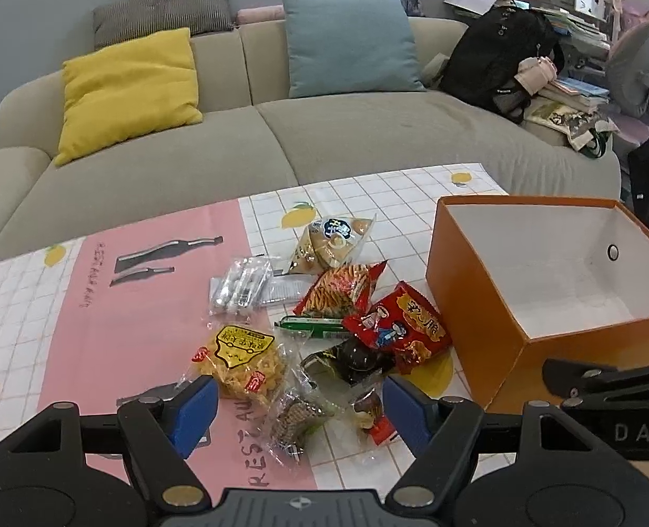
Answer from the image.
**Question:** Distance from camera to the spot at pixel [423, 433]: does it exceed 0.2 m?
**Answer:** no

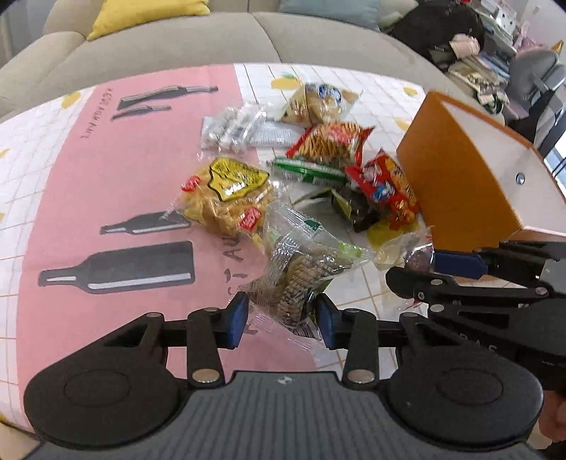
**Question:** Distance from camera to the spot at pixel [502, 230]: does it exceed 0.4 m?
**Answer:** no

